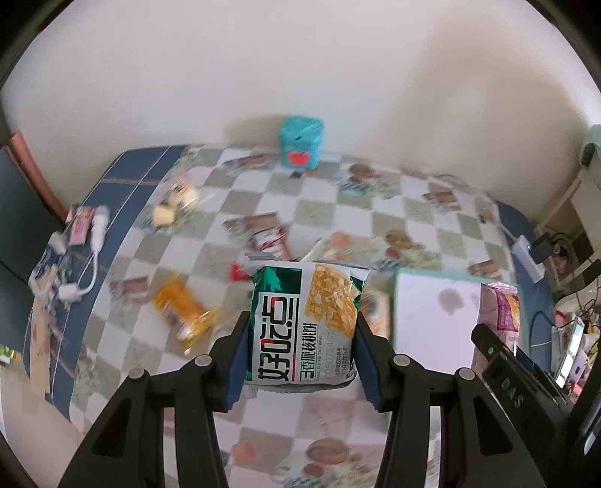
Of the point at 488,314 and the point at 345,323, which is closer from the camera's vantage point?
the point at 345,323

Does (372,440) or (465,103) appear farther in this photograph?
(465,103)

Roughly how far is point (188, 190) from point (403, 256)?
37.8cm

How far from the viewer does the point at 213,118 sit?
0.436 metres

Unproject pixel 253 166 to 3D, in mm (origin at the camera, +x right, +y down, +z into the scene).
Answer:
(-97, -193, 449)

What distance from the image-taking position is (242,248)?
349 millimetres

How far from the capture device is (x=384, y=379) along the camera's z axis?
0.222ft

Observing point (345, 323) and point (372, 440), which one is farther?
point (372, 440)

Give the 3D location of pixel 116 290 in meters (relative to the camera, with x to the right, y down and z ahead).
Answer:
(-0.314, 0.055, 0.301)

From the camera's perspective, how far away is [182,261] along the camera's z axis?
1.098ft

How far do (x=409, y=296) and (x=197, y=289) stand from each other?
312mm

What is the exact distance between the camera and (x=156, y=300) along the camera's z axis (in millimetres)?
266

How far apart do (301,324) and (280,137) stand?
14.91 inches

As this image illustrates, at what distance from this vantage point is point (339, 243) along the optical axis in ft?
1.173

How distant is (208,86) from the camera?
1.200ft

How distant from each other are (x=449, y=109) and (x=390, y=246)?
314 millimetres

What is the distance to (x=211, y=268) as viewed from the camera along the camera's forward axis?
13.02 inches

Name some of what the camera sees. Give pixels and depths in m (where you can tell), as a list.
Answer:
- teal tin (301,145): 0.383 m
- pink packet (500,312)
- orange packet (180,308): 0.250 m
- checked tablecloth (263,199): 0.401 m
- red packet (269,240): 0.327 m
